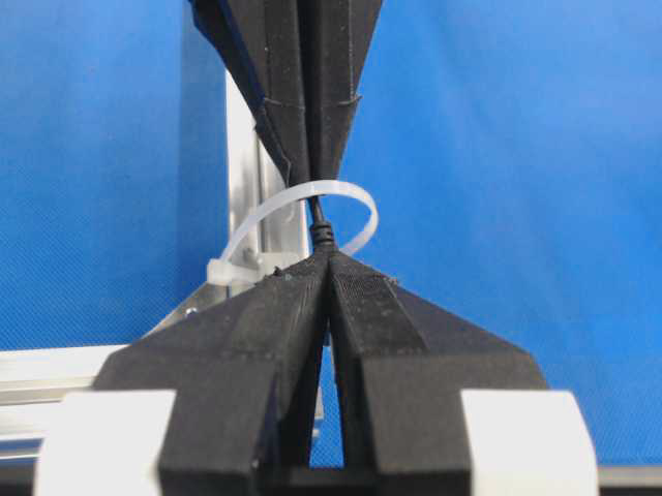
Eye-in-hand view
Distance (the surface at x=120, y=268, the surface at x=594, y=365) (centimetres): 19.1
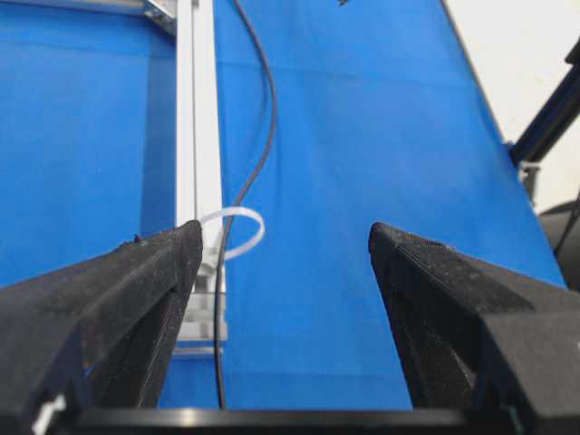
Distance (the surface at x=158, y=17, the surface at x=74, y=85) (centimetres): 10.9
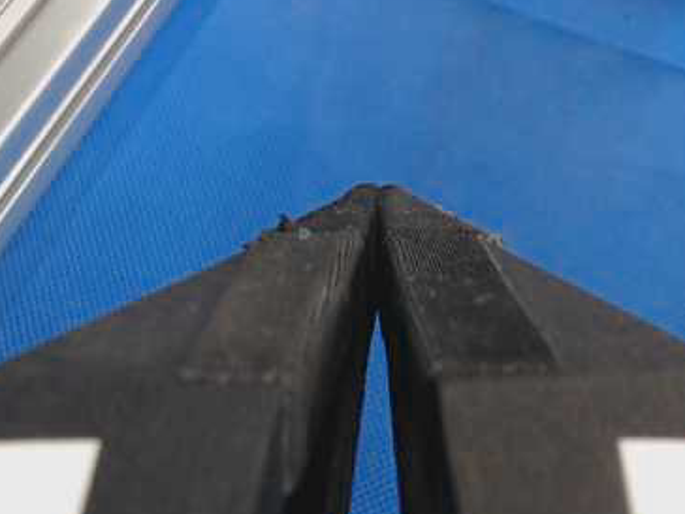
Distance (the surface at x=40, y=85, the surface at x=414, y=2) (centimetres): 10.0
